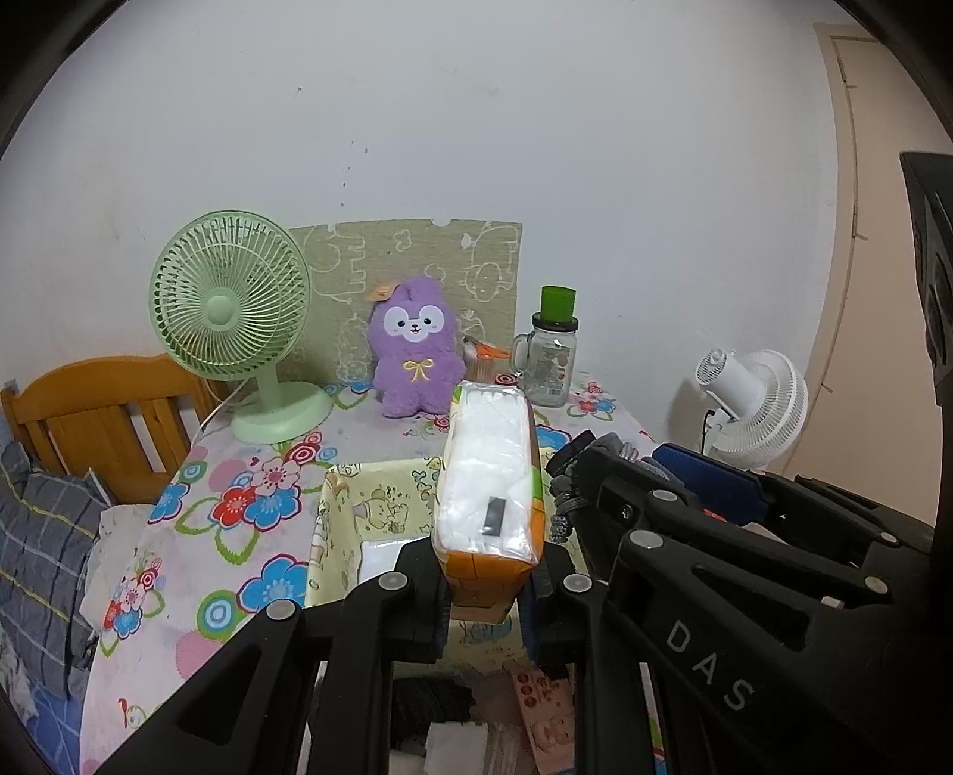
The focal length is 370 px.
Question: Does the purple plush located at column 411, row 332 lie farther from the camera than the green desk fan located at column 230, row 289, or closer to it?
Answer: farther

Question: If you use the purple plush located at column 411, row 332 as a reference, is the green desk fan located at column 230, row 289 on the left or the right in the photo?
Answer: left

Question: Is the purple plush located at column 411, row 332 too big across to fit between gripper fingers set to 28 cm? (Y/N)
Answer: N

